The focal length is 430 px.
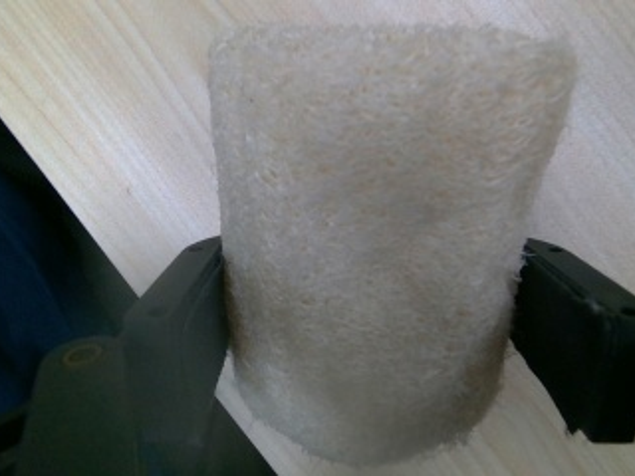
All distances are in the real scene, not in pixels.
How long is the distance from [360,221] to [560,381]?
5.1cm

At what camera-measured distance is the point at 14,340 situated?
213 millimetres

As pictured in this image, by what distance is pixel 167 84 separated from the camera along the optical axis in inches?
5.34

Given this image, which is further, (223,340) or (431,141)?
(223,340)

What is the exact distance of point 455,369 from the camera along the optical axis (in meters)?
0.077

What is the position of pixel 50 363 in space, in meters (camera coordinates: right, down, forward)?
(-0.039, 0.018, 0.064)

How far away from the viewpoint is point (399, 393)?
0.077 meters

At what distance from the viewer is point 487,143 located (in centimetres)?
5.9

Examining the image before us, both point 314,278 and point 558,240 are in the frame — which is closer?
point 314,278

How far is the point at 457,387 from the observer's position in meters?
0.079

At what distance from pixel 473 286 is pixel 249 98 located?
46 mm

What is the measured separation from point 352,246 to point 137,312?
3.7cm

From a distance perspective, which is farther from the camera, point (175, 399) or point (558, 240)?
point (558, 240)

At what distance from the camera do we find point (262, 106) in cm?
6.2

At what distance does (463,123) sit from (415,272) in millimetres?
24

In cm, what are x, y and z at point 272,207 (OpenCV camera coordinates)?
(-0.7, -0.5, 6.7)

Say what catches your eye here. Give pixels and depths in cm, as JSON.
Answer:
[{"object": "loofah sponge", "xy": [378, 268], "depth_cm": 6.7}]

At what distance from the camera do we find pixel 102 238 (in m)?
0.153
